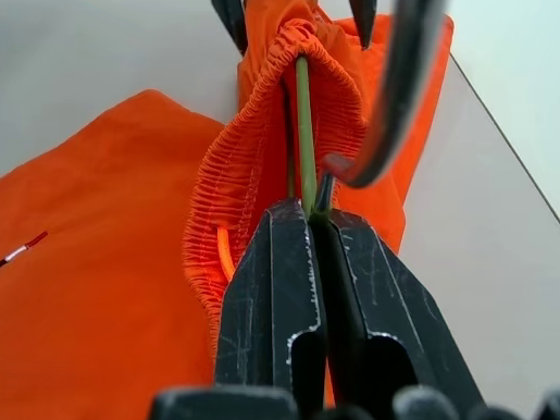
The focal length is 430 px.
Input: Find the distance between pixel (224,330) and the camera. Measure in cm. Format: JSON
Output: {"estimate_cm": 6.2}
Input: Find the distance between pixel (518,128) and the camera. Measure in cm. Format: JSON
Output: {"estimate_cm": 36.3}
Input: Find the distance between pixel (316,40) and the camera. Measure in cm. Format: JSON
Output: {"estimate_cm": 13.2}
Input: Find the distance between pixel (493,87) and the camera. Measure in cm. Format: JSON
Output: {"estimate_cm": 37.8}
